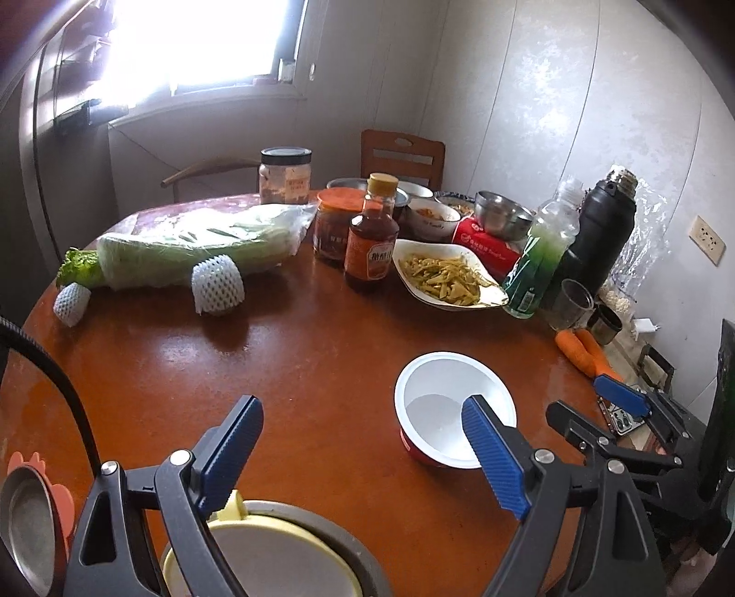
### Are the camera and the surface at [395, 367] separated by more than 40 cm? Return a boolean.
false

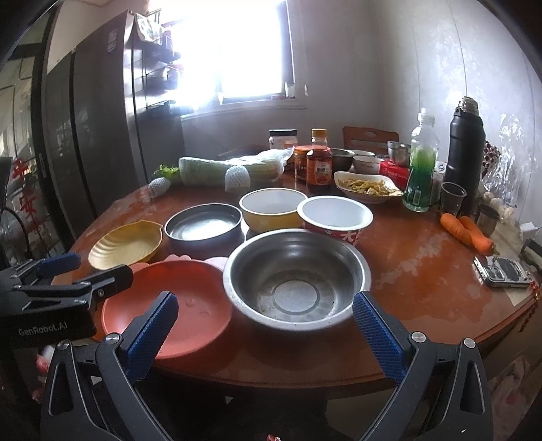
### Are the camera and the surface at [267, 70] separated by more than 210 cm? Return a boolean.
false

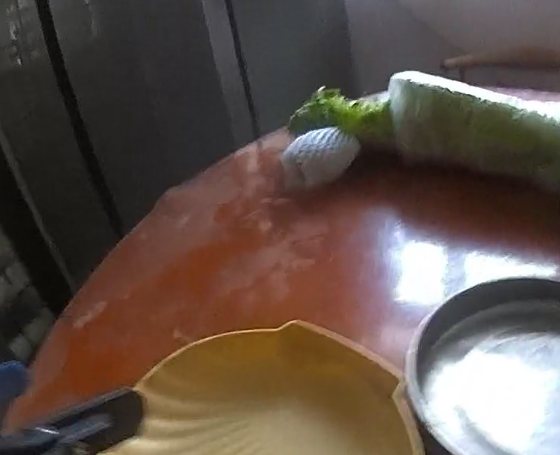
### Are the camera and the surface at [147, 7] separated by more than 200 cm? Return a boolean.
false

